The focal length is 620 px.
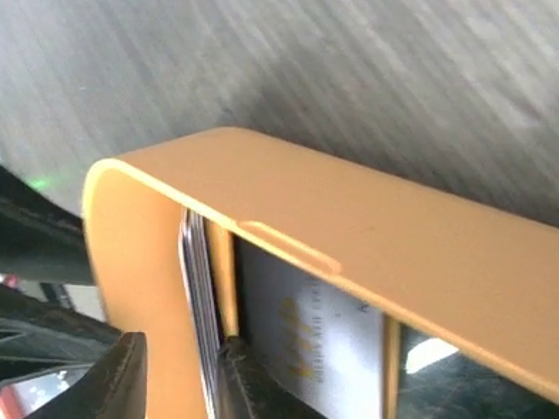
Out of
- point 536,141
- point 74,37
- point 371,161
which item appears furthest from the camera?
point 74,37

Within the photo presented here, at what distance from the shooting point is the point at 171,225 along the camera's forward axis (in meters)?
0.18

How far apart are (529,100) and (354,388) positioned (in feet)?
0.24

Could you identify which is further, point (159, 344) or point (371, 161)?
point (159, 344)

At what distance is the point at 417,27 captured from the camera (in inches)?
4.85

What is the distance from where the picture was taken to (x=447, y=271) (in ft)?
0.32

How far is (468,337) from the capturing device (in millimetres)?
84

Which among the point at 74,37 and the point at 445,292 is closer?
the point at 445,292

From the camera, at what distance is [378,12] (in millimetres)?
129

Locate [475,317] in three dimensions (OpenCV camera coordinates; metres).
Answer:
(0.026, 0.015, 0.088)

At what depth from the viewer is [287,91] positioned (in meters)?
0.16

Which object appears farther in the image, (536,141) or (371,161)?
(371,161)

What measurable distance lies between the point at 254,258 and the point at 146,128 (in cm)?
9.2

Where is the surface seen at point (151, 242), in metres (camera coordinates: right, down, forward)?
(-0.038, 0.010, 0.179)

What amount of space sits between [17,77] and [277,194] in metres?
0.27

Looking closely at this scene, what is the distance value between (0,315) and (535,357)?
14.1 centimetres

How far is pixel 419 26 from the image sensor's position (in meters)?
0.12

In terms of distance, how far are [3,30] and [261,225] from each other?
0.28 meters

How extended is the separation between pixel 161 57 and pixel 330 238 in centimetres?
12.0

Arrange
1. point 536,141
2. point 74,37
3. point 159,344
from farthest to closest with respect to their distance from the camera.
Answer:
point 74,37 > point 159,344 > point 536,141

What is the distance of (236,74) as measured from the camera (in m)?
0.17

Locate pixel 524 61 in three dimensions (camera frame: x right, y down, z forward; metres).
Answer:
(0.039, -0.024, 0.109)

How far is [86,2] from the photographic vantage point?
233mm
